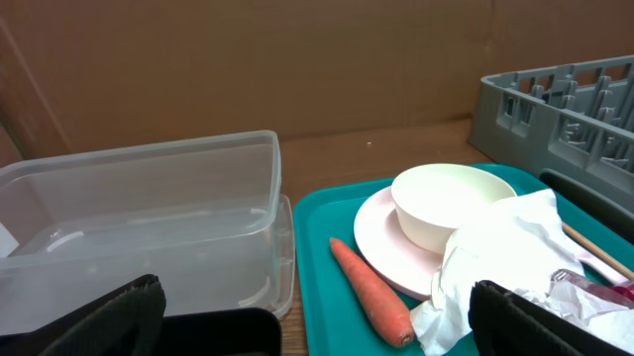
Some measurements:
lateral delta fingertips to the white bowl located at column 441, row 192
Right 12.8 centimeters

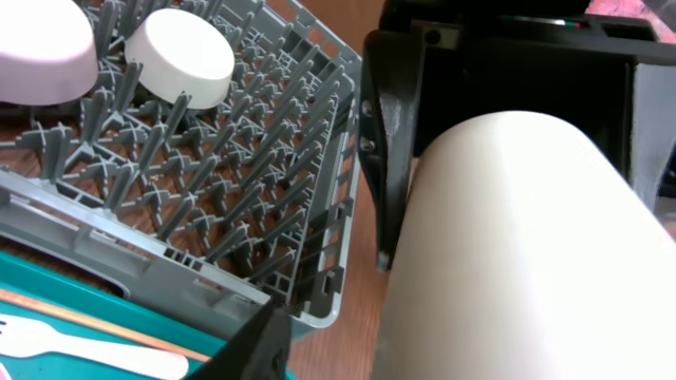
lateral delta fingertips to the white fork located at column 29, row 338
Left 22.7 centimeters

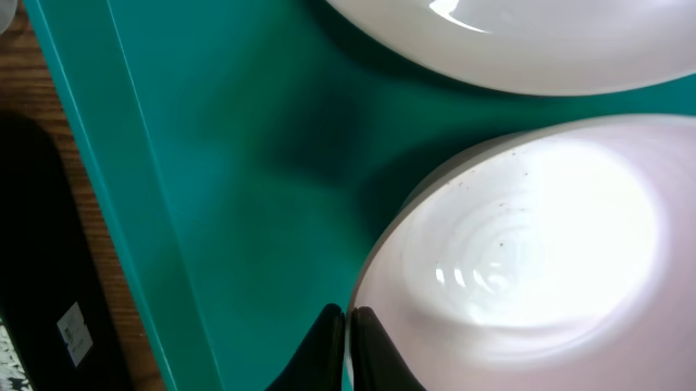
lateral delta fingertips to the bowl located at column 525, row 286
Right 6.7 centimeters

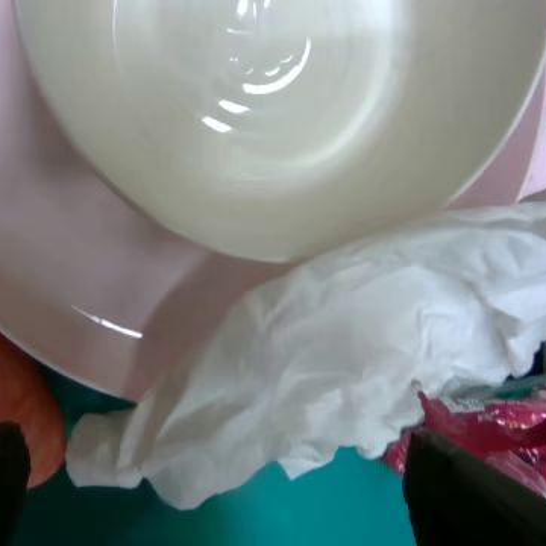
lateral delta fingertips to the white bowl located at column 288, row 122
Right 2.3 centimeters

